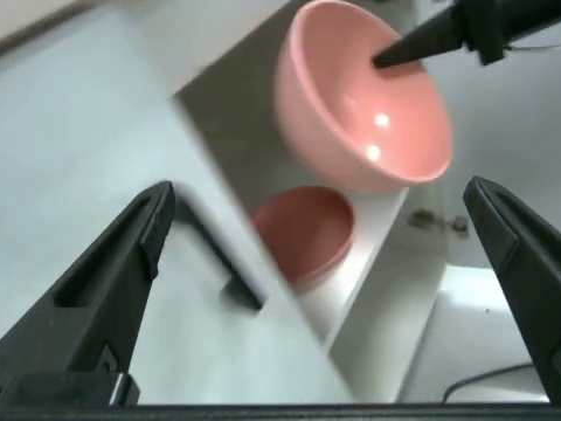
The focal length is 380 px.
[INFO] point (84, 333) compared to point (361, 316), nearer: point (84, 333)
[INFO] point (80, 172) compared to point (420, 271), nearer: point (80, 172)
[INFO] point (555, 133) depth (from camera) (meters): 0.50
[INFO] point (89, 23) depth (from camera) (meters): 0.15
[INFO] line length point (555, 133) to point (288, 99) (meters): 0.43
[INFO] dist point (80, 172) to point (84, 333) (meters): 0.10
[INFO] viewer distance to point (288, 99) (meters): 0.27
